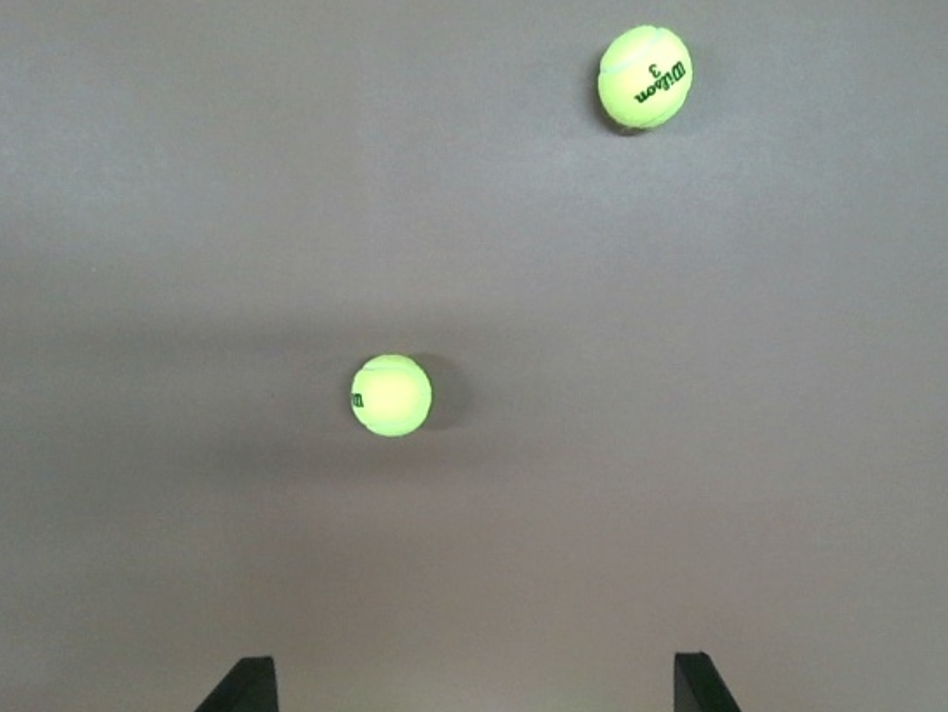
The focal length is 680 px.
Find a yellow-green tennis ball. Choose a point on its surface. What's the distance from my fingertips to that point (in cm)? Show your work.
Where the fingertips would meet: pixel (476, 665), depth ≈ 16.4 cm
Yellow-green tennis ball: pixel (646, 70), depth ≈ 47.3 cm
Ahead = object depth − fingertip depth = 47.3 − 16.4 = 30.9 cm
Right of the fingertips ≈ 10.0 cm
Down from the fingertips ≈ -30.7 cm
Distance = √(ahead² + right² + down²) = √(30.9² + 10.0² + (-30.7)²) = 44.7 cm
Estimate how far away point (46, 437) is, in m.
0.611
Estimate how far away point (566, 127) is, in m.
0.541
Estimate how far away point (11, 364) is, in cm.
59.3
